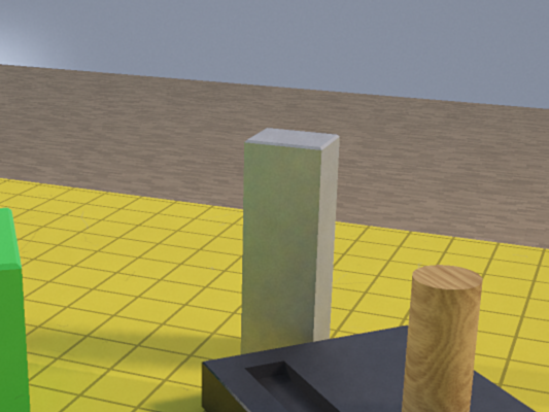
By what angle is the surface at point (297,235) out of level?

90 deg

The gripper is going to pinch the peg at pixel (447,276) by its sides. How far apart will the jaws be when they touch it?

0.02 m

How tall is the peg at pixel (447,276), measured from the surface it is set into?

0.05 m

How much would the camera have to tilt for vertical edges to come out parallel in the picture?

17 deg

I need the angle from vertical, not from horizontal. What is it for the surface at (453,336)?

0 deg

